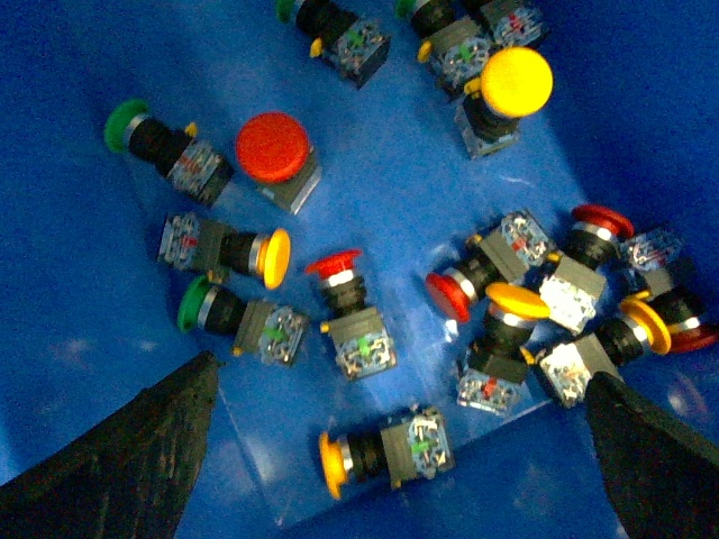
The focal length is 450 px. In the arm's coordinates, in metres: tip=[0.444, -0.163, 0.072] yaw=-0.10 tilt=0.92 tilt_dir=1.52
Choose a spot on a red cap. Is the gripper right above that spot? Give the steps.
Red cap: at (273, 143)
Going straight down, the gripper lands at: (384, 428)
Offset right in the image ≈ -0.060 m
Offset up in the image ≈ 0.139 m
Image right, in the arm's axes = (cos(yaw), sin(yaw)) = (cos(-0.10), sin(-0.10)) = (0.995, -0.100)
Image up, in the arm's axes = (-sin(yaw), cos(yaw)) = (0.100, 0.995)
Move = offset right * image right + offset up * image up = -0.060 * (0.995, -0.100) + 0.139 * (0.100, 0.995) = (-0.046, 0.144) m
New position = tip + move = (0.444, -0.163) + (-0.046, 0.144) = (0.398, -0.019) m
Length of the move = sqrt((-0.046)^2 + 0.144^2) = 0.151 m
Lined up (within 0.02 m)? 0.151 >= 0.02, so no
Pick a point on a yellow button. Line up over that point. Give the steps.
Yellow button: at (520, 302)
Going straight down, the gripper lands at: (384, 428)
Offset right in the image ≈ 0.076 m
Offset up in the image ≈ 0.065 m
Image right, in the arm's axes = (cos(yaw), sin(yaw)) = (cos(-0.10), sin(-0.10)) = (0.995, -0.100)
Image up, in the arm's axes = (-sin(yaw), cos(yaw)) = (0.100, 0.995)
Move = offset right * image right + offset up * image up = 0.076 * (0.995, -0.100) + 0.065 * (0.100, 0.995) = (0.082, 0.057) m
New position = tip + move = (0.444, -0.163) + (0.082, 0.057) = (0.526, -0.106) m
Length of the move = sqrt(0.082^2 + 0.057^2) = 0.100 m
Lined up already (within 0.02 m)? 0.100 >= 0.02, so no
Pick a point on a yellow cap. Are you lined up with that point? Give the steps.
Yellow cap: at (515, 81)
Going straight down, the gripper lands at: (384, 428)
Offset right in the image ≈ 0.069 m
Offset up in the image ≈ 0.168 m
Image right, in the arm's axes = (cos(yaw), sin(yaw)) = (cos(-0.10), sin(-0.10)) = (0.995, -0.100)
Image up, in the arm's axes = (-sin(yaw), cos(yaw)) = (0.100, 0.995)
Move = offset right * image right + offset up * image up = 0.069 * (0.995, -0.100) + 0.168 * (0.100, 0.995) = (0.085, 0.160) m
New position = tip + move = (0.444, -0.163) + (0.085, 0.160) = (0.529, -0.003) m
Length of the move = sqrt(0.085^2 + 0.160^2) = 0.181 m
Lined up (within 0.02 m)? 0.181 >= 0.02, so no
